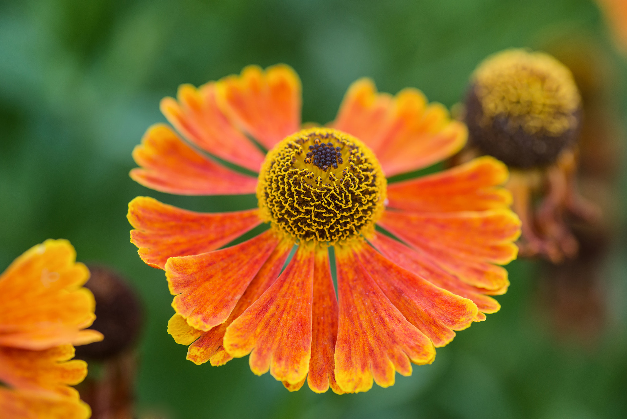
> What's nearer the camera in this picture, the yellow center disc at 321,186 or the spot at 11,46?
The yellow center disc at 321,186.
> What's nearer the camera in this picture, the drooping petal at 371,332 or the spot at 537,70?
The drooping petal at 371,332.
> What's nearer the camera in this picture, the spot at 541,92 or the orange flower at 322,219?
The orange flower at 322,219.
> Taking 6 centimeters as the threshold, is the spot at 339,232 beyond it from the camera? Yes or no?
Yes.
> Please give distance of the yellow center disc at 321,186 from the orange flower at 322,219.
0.5 centimeters.
